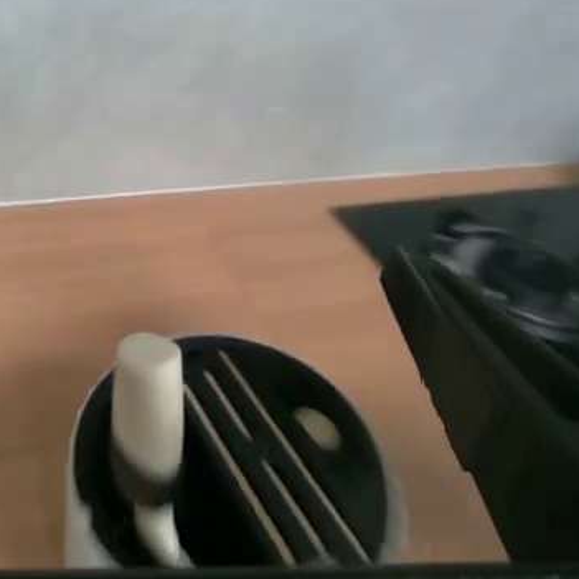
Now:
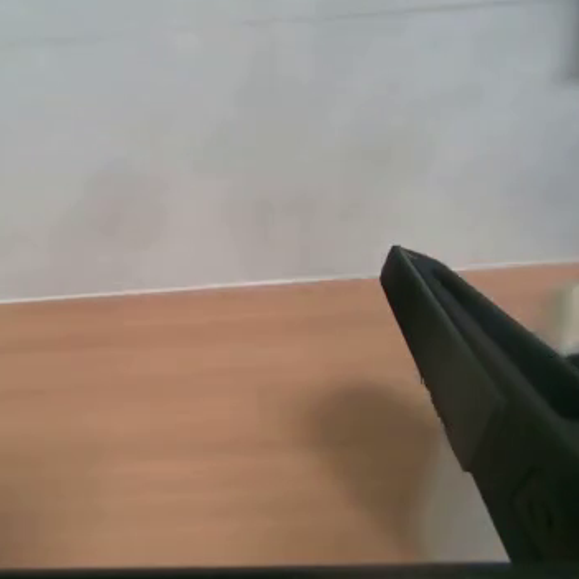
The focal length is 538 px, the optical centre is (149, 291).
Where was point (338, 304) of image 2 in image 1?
[41, 233]
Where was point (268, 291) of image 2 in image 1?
out of view
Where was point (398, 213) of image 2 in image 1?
[119, 117]
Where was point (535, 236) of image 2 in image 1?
[275, 154]
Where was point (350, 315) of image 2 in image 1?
[51, 250]
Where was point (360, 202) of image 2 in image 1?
[68, 98]
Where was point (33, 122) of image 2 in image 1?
out of view
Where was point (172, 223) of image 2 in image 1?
out of view
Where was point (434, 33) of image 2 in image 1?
out of view
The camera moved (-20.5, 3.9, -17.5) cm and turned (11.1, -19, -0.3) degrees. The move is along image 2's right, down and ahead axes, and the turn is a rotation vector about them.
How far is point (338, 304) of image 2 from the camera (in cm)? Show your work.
Same point in image 1: (41, 233)
Lens distortion: small
With the camera's turn undone = (41, 233) rotated by (-11.1, 19, 0.3) degrees = (222, 339)
Shift in x = 222 - 338 = -116 px
Pixels from centre = 222 - 149 = 73 px
Depth = (focal length * move right - pixels from centre * move ahead) / shift = (538 * (-20.5) - 73 * (-17.5)) / (-116) = (-11029 - (-1277.5)) / (-116) = -9751.5 / (-116) = 84.1 cm
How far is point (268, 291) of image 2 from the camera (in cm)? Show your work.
Same point in image 1: out of view, so can't triangulate
Depth ≈ 87.6 cm
